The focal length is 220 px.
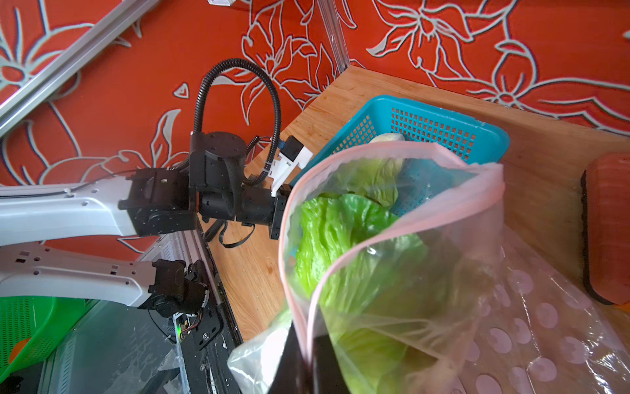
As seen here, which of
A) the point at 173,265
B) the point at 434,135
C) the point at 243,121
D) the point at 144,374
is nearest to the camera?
the point at 434,135

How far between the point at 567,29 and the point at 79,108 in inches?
36.49

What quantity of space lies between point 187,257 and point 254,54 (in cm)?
58.4

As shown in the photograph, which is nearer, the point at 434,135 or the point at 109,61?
the point at 434,135

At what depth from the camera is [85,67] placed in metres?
0.47

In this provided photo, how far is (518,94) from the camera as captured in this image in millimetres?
447

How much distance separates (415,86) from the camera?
1.985 feet

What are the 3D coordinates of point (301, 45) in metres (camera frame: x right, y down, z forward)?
(-0.021, -0.440, 0.709)

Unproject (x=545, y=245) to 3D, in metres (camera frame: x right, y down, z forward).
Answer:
(0.354, 0.074, 0.328)

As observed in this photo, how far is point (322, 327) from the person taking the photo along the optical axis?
7.7cm

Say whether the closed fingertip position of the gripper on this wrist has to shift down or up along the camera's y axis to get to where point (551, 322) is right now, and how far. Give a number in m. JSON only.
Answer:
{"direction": "down", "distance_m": 0.109}

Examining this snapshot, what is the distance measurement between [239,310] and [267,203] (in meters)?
0.28

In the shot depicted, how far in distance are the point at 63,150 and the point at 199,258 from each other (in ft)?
1.27

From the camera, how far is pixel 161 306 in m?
0.44

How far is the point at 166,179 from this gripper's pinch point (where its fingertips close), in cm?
29.4

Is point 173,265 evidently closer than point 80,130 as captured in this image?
Yes

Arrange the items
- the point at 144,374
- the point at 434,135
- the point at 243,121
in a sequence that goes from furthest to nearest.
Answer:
the point at 243,121
the point at 144,374
the point at 434,135

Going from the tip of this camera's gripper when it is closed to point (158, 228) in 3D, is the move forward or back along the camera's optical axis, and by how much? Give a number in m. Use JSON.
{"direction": "forward", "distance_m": 0.206}

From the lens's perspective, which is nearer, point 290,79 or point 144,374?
point 144,374

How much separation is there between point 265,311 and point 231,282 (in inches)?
4.82

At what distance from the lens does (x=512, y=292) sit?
0.32 metres

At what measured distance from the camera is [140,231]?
11.69 inches

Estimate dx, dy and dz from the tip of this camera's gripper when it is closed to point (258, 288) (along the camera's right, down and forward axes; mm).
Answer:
(-113, 150, 399)

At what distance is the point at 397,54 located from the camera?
0.61 meters

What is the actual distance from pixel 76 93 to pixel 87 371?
0.65 metres

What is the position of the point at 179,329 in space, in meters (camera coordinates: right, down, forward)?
(-0.306, 0.304, 0.523)

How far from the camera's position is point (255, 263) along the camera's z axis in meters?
0.53
